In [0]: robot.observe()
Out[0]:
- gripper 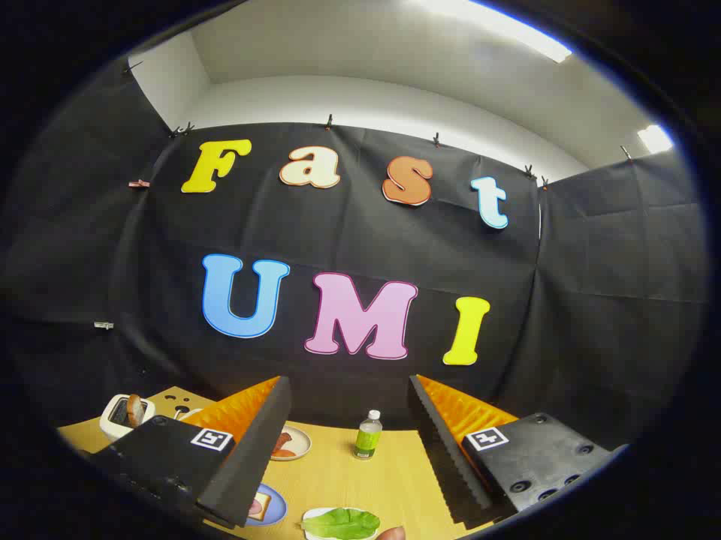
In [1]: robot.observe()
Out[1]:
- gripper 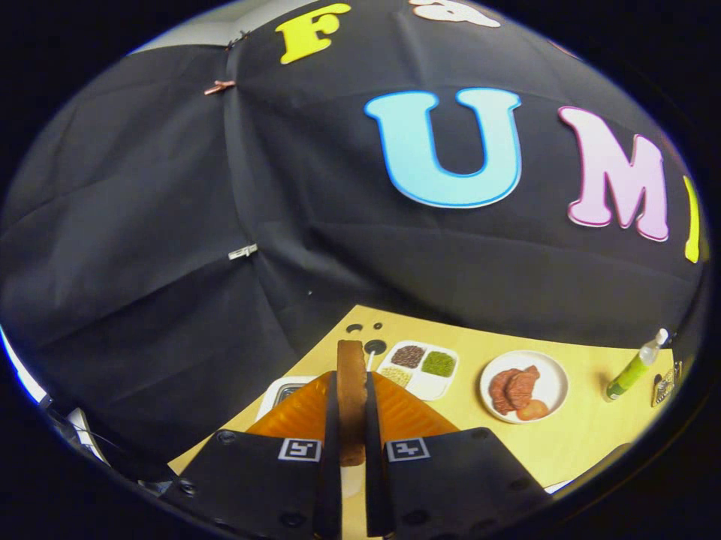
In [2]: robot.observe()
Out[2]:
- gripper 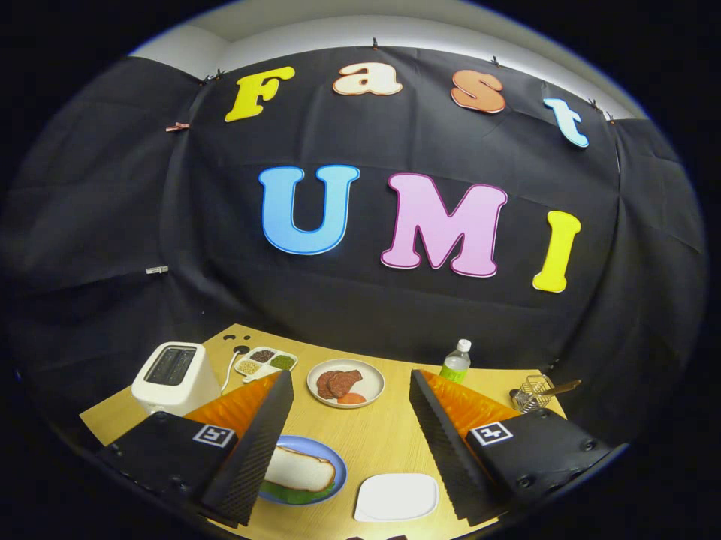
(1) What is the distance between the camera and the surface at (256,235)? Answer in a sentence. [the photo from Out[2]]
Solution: That's 0.783 meters.
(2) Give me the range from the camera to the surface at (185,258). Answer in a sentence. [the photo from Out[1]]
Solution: The camera is 0.623 meters from the surface at (185,258).
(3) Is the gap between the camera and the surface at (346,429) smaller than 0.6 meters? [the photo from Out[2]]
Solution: yes
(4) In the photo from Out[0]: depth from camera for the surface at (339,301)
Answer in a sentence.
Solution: The depth is 0.801 meters.
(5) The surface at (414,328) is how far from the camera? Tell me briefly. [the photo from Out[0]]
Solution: Roughly 0.808 meters from the viewpoint.
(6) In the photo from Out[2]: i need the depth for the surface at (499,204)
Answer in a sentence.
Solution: I'd estimate 0.614 meters.
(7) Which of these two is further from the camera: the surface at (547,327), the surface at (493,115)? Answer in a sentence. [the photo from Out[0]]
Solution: My answer is the surface at (493,115).
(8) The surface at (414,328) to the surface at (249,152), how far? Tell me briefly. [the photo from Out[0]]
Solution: Looks like 1.090 meters.
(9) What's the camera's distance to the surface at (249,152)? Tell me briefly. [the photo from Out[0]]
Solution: Maybe 0.912 meters.
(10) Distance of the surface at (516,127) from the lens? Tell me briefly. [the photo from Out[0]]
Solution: Maybe 1.169 meters.
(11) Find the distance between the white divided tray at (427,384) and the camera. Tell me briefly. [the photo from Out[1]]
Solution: Approximately 0.421 meters.
